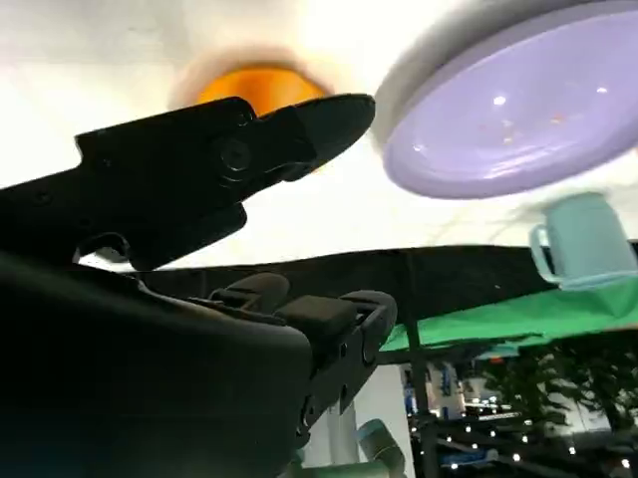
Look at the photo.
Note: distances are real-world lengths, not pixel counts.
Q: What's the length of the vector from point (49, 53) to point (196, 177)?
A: about 0.190 metres
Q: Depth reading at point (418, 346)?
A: about 0.853 metres
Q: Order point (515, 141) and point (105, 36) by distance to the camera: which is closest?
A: point (105, 36)
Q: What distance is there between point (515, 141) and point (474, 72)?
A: about 0.101 metres
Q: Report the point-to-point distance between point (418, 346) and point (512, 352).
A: about 0.864 metres
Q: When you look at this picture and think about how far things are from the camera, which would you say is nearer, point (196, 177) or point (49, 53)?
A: point (196, 177)
